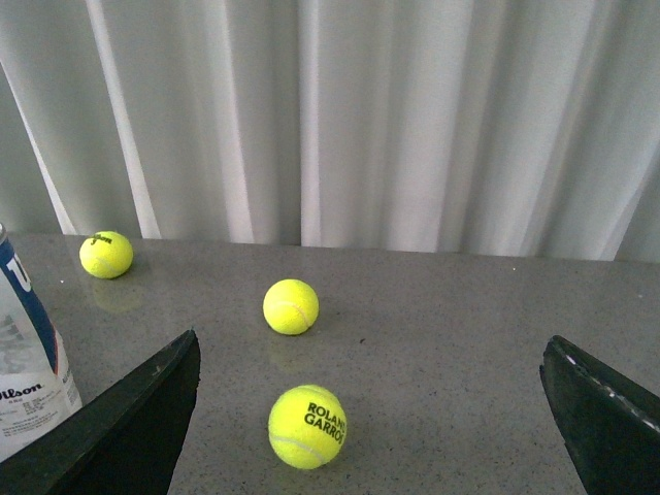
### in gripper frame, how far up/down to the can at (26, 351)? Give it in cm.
down: 13.4

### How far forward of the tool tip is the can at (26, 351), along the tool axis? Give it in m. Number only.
0.137

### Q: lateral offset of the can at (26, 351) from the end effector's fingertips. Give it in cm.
left: 22.3

